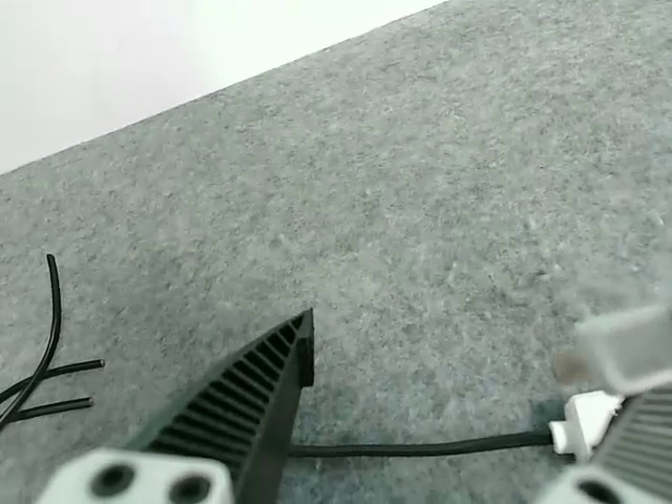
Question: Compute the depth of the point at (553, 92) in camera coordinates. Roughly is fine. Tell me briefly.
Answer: About 13 inches from the camera.

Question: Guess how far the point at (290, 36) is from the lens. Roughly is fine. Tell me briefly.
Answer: The camera is 16 inches from the point at (290, 36).

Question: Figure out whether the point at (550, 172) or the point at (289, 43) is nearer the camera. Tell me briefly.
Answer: Going with the point at (550, 172).

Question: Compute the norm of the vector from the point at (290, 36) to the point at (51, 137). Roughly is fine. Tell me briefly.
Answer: Roughly 9 inches in a straight line.

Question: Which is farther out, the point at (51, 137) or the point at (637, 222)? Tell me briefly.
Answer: The point at (51, 137) is further.

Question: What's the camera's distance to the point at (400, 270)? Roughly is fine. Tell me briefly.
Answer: About 10 inches from the camera.

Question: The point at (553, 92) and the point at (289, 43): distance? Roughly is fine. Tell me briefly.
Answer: Looks like 9 inches.

